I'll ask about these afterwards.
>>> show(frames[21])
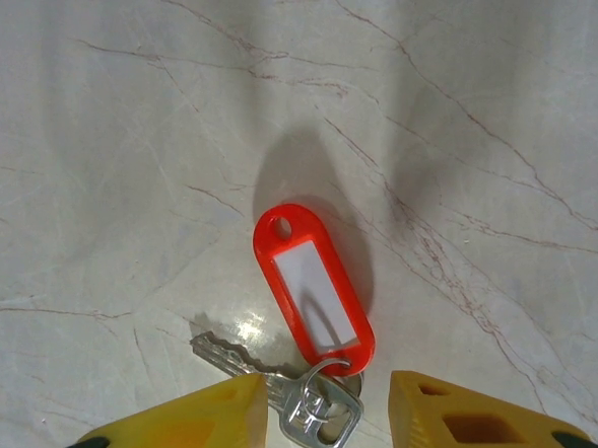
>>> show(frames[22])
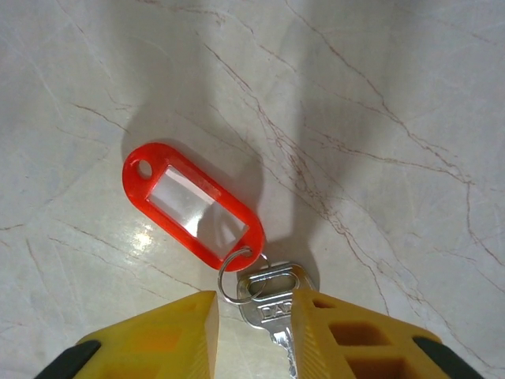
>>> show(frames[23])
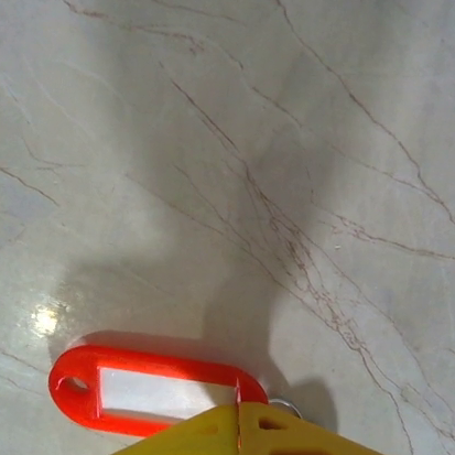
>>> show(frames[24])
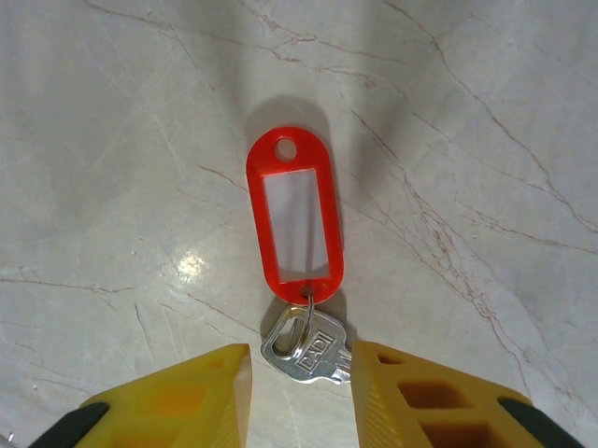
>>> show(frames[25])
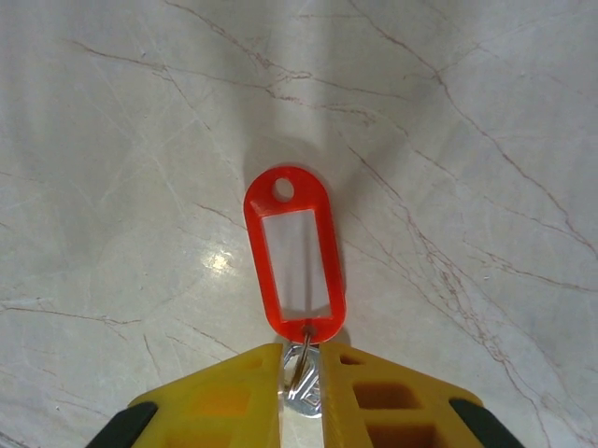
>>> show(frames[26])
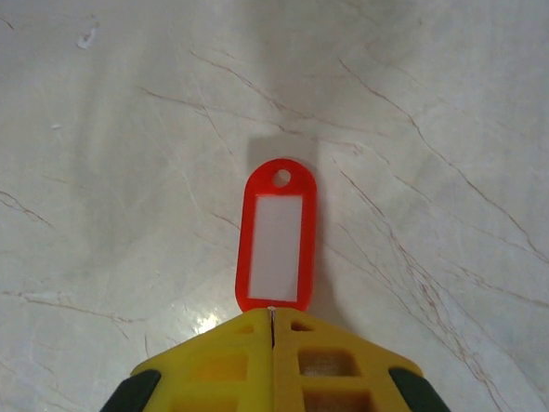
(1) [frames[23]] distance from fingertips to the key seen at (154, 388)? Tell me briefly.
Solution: Around 0.021 metres to the key seen at (154, 388).
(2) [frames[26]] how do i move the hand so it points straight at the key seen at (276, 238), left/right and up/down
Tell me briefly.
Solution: Shift it 0.001 metres right and 0.011 metres up.
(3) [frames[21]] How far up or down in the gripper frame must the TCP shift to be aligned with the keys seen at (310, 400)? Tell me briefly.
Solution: Approximately 0.017 metres down.
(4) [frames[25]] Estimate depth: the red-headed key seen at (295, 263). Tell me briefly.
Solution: It's about 0.099 metres away.
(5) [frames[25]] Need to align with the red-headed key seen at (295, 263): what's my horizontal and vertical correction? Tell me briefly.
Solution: Roughly 0.001 metres left and 0.019 metres up.
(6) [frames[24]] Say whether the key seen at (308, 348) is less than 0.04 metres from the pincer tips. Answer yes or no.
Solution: Yes.
